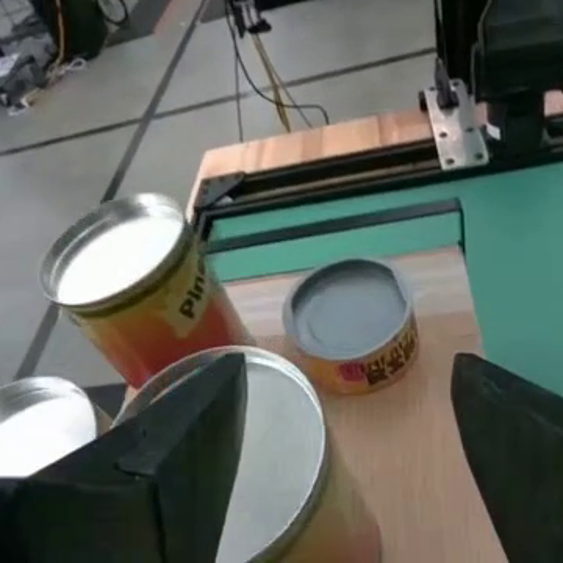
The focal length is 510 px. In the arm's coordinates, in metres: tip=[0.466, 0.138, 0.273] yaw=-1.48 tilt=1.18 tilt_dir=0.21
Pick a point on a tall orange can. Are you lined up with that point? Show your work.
Tall orange can: pixel (136, 297)
Spot straight below the gripper: below the image
Offset right in the image ≈ -0.088 m
Offset up in the image ≈ 0.074 m
Image right, in the arm's axes = (cos(yaw), sin(yaw)) = (cos(-1.48), sin(-1.48)) = (0.091, -0.996)
Image up, in the arm's axes = (-sin(yaw), cos(yaw)) = (0.996, 0.091)
Move = offset right · image right + offset up · image up = -0.088 · (0.091, -0.996) + 0.074 · (0.996, 0.091) = (0.066, 0.094) m
Target = tip + move = (0.466, 0.138) + (0.066, 0.094) = (0.532, 0.232) m
Distance to move = √(0.066² + 0.094²) = 0.115 m
Lined up (within 0.02 m)? 0.115 ≥ 0.02, so no
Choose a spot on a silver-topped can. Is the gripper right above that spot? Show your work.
Silver-topped can: pixel (269, 446)
Spot straight below the gripper: below the image
Offset right in the image ≈ -0.029 m
Offset up in the image ≈ 0.003 m
Image right, in the arm's axes = (cos(yaw), sin(yaw)) = (cos(-1.48), sin(-1.48)) = (0.091, -0.996)
Image up, in the arm's axes = (-sin(yaw), cos(yaw)) = (0.996, 0.091)
Move = offset right · image right + offset up · image up = -0.029 · (0.091, -0.996) + 0.003 · (0.996, 0.091) = (0.000, 0.029) m
Target = tip + move = (0.466, 0.138) + (0.000, 0.029) = (0.466, 0.167) m
Distance to move = √(0.000² + 0.029²) = 0.029 m
Lined up (within 0.02 m)? 0.029 ≥ 0.02, so no
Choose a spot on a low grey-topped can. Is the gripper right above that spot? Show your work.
Low grey-topped can: pixel (352, 321)
Spot straight below the gripper: below the image
Offset right in the image ≈ -0.014 m
Offset up in the image ≈ 0.100 m
Image right, in the arm's axes = (cos(yaw), sin(yaw)) = (cos(-1.48), sin(-1.48)) = (0.091, -0.996)
Image up, in the arm's axes = (-sin(yaw), cos(yaw)) = (0.996, 0.091)
Move = offset right · image right + offset up · image up = -0.014 · (0.091, -0.996) + 0.100 · (0.996, 0.091) = (0.098, 0.023) m
Target = tip + move = (0.466, 0.138) + (0.098, 0.023) = (0.564, 0.161) m
Distance to move = √(0.098² + 0.023²) = 0.101 m
Lined up (within 0.02 m)? 0.101 ≥ 0.02, so no
